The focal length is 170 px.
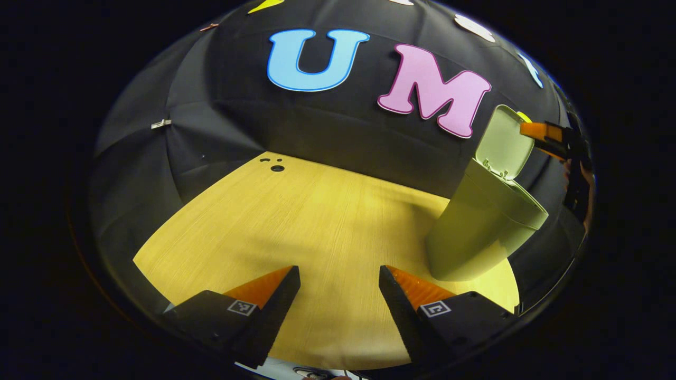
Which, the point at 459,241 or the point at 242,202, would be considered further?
the point at 242,202

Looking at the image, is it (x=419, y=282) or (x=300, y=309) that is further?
(x=300, y=309)

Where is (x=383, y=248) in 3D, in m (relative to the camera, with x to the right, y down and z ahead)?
(0.113, 0.154, 0.398)

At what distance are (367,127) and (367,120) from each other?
1.29 inches

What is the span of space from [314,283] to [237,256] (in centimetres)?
16.9

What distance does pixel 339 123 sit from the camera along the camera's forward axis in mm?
533

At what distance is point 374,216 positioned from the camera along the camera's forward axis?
1.657ft

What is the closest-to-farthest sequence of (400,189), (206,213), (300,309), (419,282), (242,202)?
(419,282), (300,309), (206,213), (242,202), (400,189)

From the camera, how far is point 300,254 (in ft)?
1.10

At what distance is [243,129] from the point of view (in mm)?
580

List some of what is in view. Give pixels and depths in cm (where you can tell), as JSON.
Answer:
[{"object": "wooden table", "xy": [317, 221], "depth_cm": 43.3}, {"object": "pale green garbage bin", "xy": [486, 221]}]

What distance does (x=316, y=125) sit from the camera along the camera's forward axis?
0.55 m

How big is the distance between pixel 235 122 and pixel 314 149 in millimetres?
371

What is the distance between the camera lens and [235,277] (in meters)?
0.24

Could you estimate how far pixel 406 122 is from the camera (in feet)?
1.58

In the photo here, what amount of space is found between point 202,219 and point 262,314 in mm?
401

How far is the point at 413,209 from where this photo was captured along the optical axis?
1.913ft

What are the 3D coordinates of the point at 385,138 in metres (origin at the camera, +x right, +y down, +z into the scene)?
(0.163, -0.224, 0.545)
